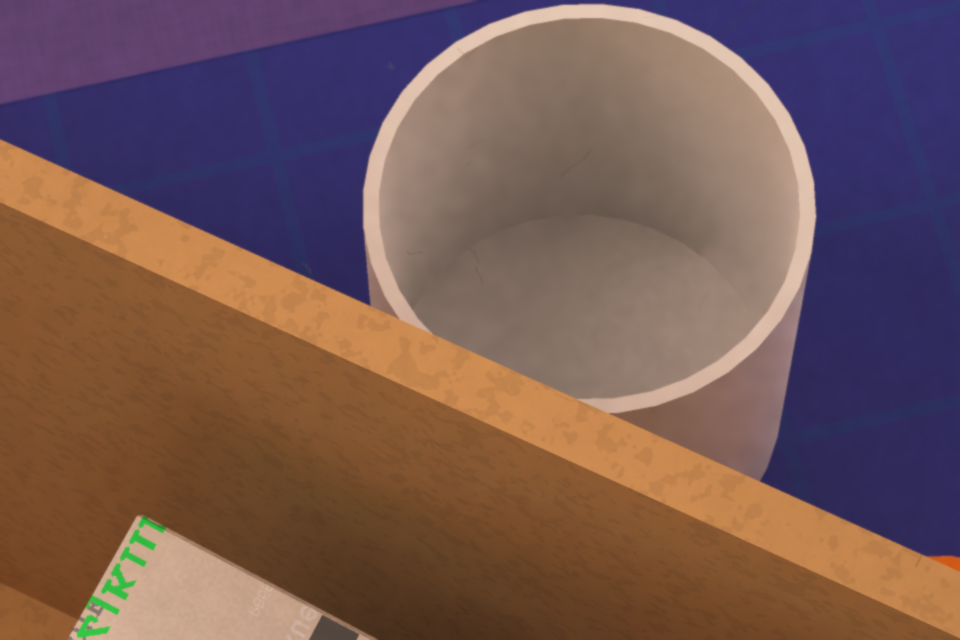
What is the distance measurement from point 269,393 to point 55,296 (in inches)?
1.52

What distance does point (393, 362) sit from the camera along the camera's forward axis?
543 millimetres

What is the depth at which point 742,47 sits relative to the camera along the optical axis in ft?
2.662

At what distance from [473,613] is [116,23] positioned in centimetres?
98.5

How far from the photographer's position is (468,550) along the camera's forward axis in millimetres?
596

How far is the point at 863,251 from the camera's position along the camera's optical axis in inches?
31.15

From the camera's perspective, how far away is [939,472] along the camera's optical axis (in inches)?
30.34

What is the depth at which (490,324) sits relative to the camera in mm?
781

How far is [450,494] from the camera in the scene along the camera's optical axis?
1.887 ft

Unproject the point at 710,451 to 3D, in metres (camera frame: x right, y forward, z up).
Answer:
(0.045, 0.712, -0.026)

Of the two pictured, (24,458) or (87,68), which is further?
(87,68)

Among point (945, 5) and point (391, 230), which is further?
point (945, 5)

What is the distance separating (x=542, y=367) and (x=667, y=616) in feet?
0.666

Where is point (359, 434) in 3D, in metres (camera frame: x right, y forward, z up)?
(-0.019, 0.571, -0.018)

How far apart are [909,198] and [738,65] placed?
10.6 cm

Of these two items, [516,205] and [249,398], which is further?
[516,205]

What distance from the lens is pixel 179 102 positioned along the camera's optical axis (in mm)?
807
